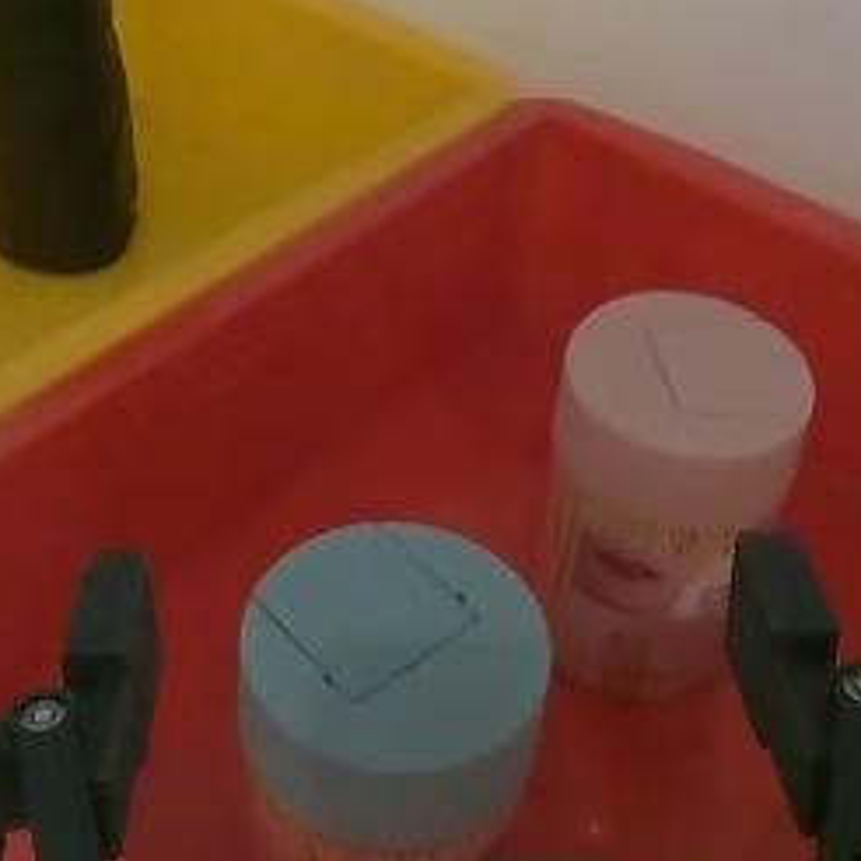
Quick check: the pink-lidded jar at column 684, row 397 wider than 2 centimeters? Yes or no? Answer: yes
How far does the pink-lidded jar at column 684, row 397 extend at its longest? Answer: 8.8 centimeters.
distance from camera to the pink-lidded jar at column 684, row 397? Answer: The pink-lidded jar at column 684, row 397 sits about 26.4 centimeters away.
